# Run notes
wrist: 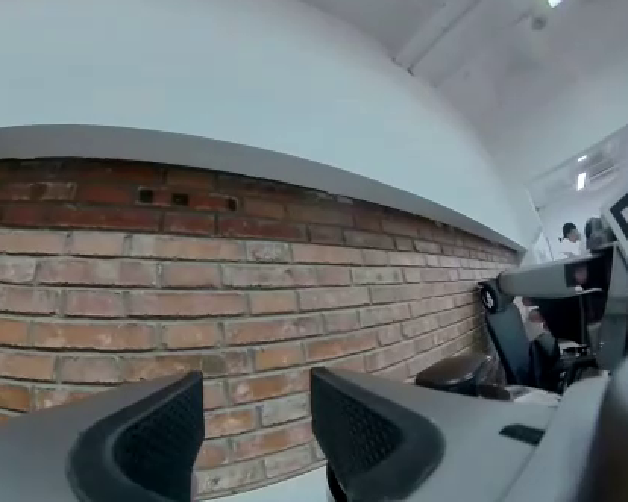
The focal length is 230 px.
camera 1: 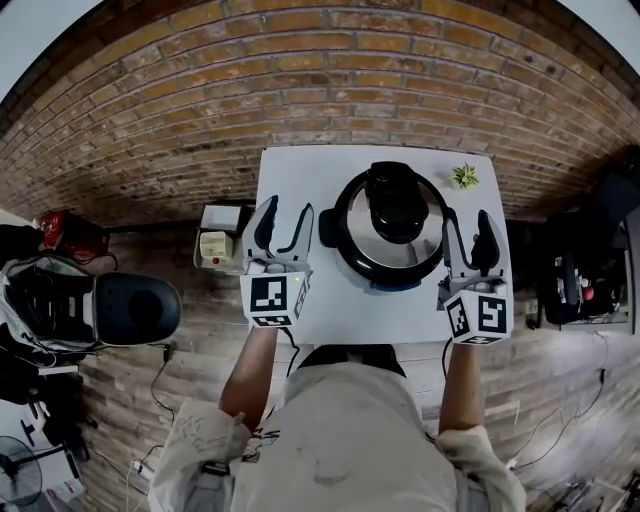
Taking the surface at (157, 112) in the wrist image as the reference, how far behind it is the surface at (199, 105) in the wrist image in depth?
0.059 m
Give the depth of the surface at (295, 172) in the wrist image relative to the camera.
0.522 m
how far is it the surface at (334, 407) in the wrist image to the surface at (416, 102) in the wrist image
1.688 m
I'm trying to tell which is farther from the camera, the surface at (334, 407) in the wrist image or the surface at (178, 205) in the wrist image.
The surface at (178, 205) in the wrist image
